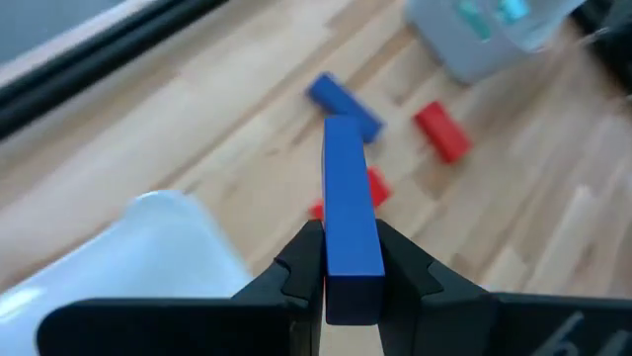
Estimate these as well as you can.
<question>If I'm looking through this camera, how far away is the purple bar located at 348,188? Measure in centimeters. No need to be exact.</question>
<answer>10 cm.</answer>
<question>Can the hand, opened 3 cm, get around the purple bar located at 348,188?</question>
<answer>Yes.</answer>
